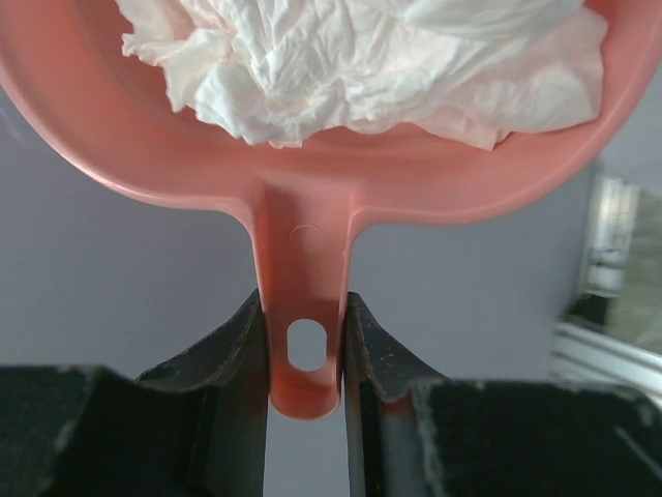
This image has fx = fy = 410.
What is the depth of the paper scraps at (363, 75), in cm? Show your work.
True span: about 11.0 cm
Edges: (164, 75), (602, 75)
Apparent span = 602 - 164 = 438 px
Depth = focal length * true span / apparent span = 410 * 11.0 / 438 = 10.3 cm
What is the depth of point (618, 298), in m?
0.425
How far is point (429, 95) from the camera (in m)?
0.105
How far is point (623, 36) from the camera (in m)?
0.091
